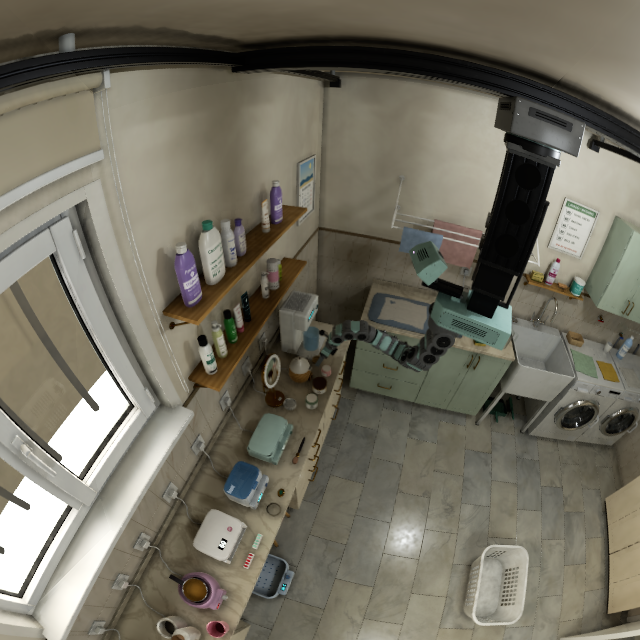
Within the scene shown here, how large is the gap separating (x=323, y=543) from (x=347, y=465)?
2.135 ft

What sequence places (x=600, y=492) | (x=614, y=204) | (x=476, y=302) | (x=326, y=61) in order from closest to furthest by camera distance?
(x=326, y=61)
(x=476, y=302)
(x=614, y=204)
(x=600, y=492)

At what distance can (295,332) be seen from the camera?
71.39 inches

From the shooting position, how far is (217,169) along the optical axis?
3.283 feet

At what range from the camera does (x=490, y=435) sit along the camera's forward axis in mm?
2386

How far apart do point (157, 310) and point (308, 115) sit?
1496mm

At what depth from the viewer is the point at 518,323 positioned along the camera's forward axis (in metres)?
2.253

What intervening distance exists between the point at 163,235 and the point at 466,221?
6.538 feet

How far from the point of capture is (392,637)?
119.6 centimetres

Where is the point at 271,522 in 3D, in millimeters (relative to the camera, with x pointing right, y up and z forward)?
(-213, -890, 1156)

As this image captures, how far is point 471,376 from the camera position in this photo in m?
2.205

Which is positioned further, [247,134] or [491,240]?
[247,134]

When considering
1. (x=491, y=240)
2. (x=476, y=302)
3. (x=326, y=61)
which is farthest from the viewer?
(x=476, y=302)

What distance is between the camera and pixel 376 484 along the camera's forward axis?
2.097m

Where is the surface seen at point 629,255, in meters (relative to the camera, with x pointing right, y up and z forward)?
(2.169, 0.452, 1.369)

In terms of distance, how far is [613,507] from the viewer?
147.9 cm

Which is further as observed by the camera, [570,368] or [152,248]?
[570,368]

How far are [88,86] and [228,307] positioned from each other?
3.499ft

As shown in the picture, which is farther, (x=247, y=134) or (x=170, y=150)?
(x=247, y=134)

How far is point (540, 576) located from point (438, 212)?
9.624 feet

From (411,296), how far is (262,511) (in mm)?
1927

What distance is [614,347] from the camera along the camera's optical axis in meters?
2.082

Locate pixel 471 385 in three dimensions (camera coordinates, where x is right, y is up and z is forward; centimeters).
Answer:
(122.0, -52.7, 226.3)
